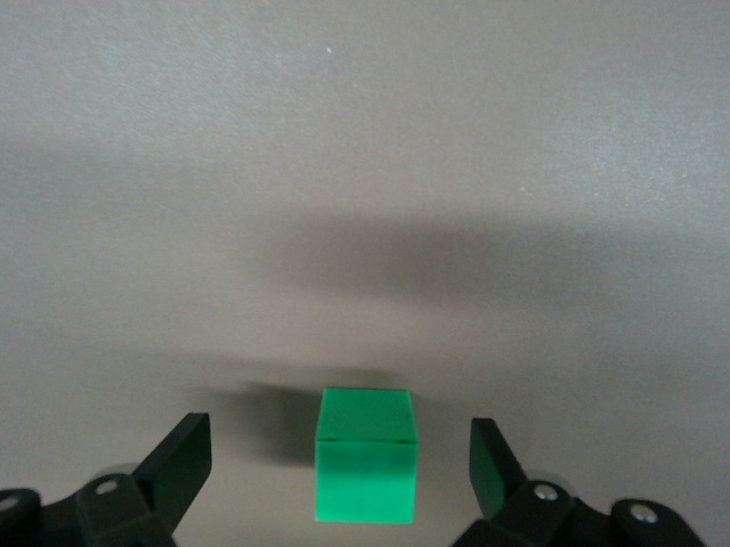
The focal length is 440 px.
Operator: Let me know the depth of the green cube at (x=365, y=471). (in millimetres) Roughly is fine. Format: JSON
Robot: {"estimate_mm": 141}
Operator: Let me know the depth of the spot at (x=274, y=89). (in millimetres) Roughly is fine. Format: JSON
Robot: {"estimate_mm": 147}
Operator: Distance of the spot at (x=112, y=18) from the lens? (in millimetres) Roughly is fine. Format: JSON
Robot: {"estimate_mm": 142}
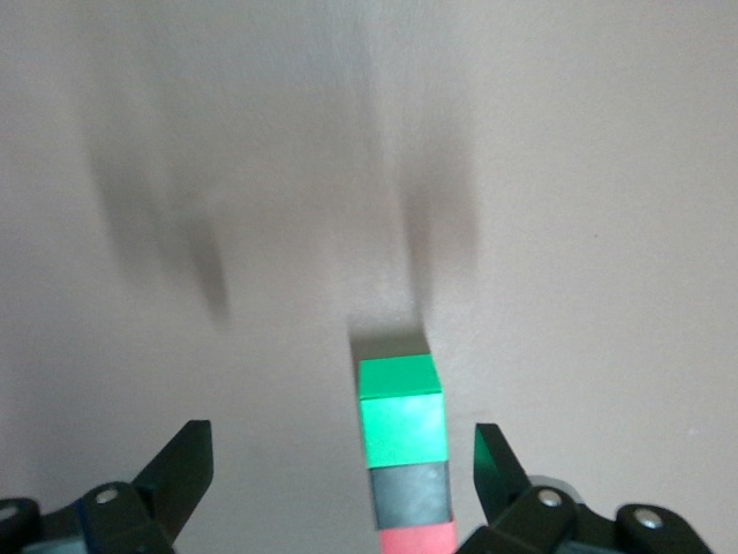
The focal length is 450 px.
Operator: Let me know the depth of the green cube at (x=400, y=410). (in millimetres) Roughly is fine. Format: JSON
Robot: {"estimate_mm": 177}
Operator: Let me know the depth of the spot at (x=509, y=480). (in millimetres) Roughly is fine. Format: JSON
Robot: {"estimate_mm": 115}
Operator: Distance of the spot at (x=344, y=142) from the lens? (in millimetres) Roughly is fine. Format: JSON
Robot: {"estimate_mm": 184}
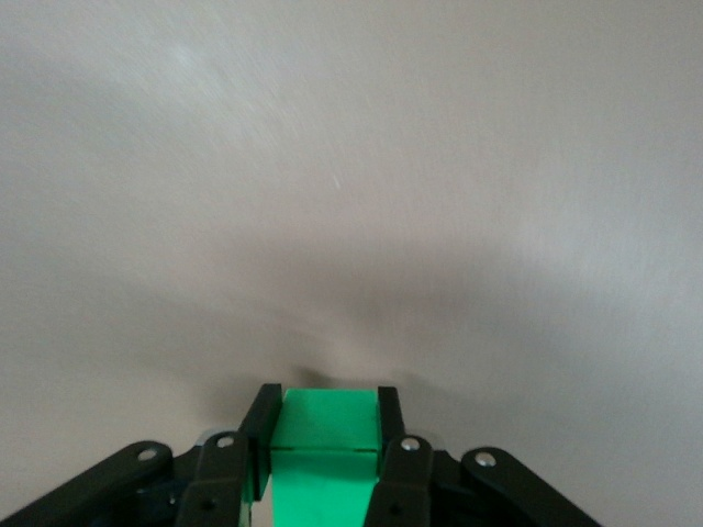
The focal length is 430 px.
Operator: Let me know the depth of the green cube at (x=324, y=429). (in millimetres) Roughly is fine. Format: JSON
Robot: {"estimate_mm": 139}
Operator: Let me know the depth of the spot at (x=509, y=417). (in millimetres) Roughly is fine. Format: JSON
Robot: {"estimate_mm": 193}
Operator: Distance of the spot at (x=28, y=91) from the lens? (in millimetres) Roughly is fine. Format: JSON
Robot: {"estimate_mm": 163}
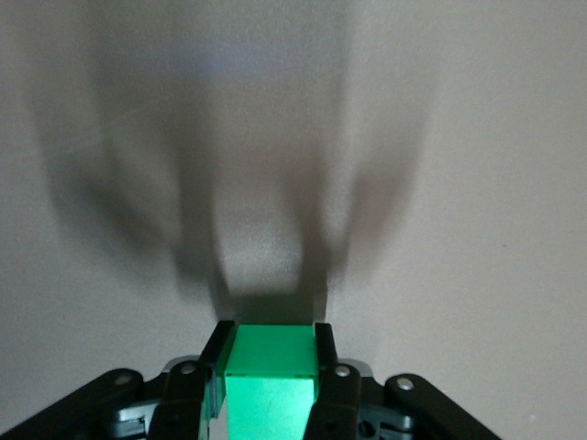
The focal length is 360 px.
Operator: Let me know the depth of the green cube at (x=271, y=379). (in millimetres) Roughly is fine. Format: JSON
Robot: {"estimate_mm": 123}
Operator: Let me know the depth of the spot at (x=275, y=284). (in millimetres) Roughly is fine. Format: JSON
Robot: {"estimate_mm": 161}
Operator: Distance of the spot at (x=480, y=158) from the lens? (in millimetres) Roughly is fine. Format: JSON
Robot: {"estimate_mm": 138}
